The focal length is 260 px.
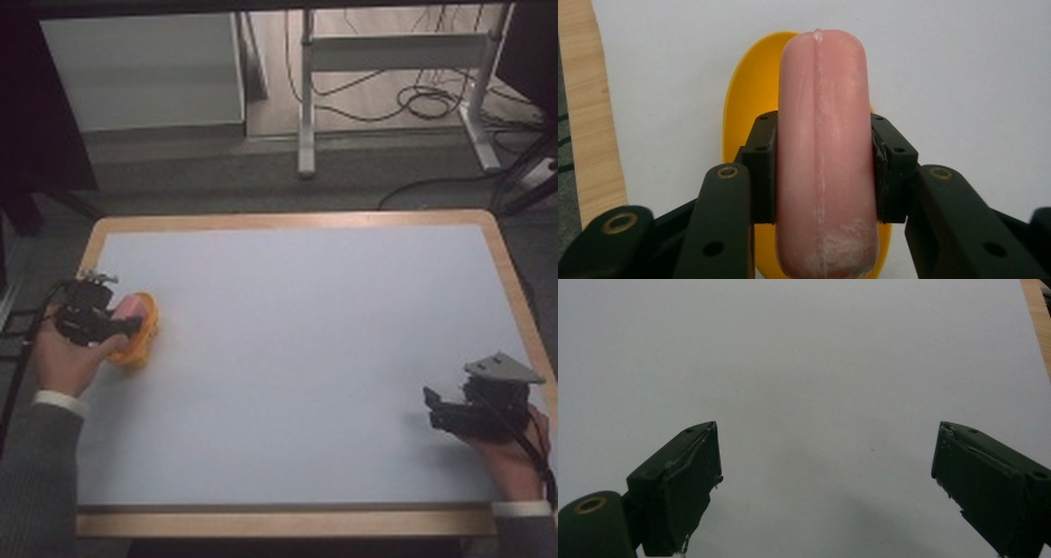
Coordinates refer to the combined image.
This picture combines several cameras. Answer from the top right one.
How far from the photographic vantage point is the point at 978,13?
0.695ft

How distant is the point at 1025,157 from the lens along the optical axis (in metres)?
0.176

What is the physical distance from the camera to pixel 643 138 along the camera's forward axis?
17.0cm

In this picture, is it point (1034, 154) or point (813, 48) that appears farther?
point (1034, 154)

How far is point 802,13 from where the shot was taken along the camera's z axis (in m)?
0.206

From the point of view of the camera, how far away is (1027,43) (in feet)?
0.670

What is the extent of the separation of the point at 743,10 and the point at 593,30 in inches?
4.78

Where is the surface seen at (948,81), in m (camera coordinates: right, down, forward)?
(0.107, -0.043, 0.192)

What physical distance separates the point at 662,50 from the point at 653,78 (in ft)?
0.080

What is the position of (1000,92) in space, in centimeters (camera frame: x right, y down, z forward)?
(14.5, -3.4, 19.0)

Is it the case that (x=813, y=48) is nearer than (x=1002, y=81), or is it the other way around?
(x=813, y=48)

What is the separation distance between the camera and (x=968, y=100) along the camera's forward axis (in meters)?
0.188

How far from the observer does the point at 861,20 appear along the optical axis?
8.10 inches

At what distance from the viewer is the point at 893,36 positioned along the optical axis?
0.202 meters

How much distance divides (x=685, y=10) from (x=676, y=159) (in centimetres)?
12.2

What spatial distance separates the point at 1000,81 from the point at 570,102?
12.65 inches

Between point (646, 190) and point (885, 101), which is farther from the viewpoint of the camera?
point (885, 101)
